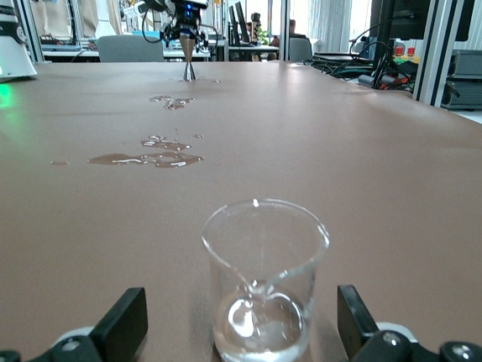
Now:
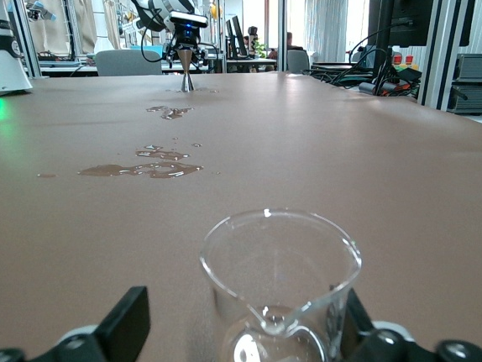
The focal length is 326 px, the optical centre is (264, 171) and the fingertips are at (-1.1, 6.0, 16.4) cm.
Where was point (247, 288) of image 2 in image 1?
[240, 266]
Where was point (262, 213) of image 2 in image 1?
[252, 203]
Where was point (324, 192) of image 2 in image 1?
[315, 184]
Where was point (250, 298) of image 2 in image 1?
[242, 273]
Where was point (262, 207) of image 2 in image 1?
[256, 196]
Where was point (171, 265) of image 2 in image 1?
[175, 246]
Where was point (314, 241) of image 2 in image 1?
[295, 227]
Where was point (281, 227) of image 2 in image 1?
[269, 215]
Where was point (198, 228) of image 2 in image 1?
[199, 215]
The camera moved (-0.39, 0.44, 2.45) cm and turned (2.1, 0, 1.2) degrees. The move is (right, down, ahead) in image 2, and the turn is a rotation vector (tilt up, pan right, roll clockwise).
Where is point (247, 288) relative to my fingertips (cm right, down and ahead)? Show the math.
Match in image 1: (240, 266)
Lens distortion: small
With the camera's turn undone = (240, 266) rotated by (-2.1, 0, -1.2) degrees = (242, 280)
Disparity in y = 280 − 288 = -8 px, too small to triangulate
Depth by eye ≈ 17.7 cm
Right of the camera = (x − centre x) × depth ÷ focal length = (247 − 264) × 17.7 ÷ 326 = -0.9 cm
Down from the camera = (y − centre y) × depth ÷ focal length = (288 − 171) × 17.7 ÷ 326 = 6.4 cm
Offset = (right, down, depth) − fingertips = (-0.9, 6.4, 17.7) − (-1.1, 6.0, 16.4) = (0.2, 0.4, 1.3) cm
Between the fingers? maybe
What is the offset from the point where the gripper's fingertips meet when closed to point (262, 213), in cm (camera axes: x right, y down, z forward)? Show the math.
Match in image 1: (252, 203)
Lens distortion: small
With the camera's turn undone = (252, 203) rotated by (-2.1, 0, -1.2) degrees = (253, 215)
Disparity in x = 253 − 262 = -9 px, too small to triangulate
Depth by eye ≈ 24.6 cm
Right of the camera = (x − centre x) × depth ÷ focal length = (262 − 264) × 24.6 ÷ 326 = -0.2 cm
Down from the camera = (y − centre y) × depth ÷ focal length = (213 − 171) × 24.6 ÷ 326 = 3.2 cm
Offset = (right, down, depth) − fingertips = (-0.2, 3.2, 24.6) − (-1.1, 6.0, 16.4) = (0.9, -2.8, 8.2) cm
Between the fingers? no
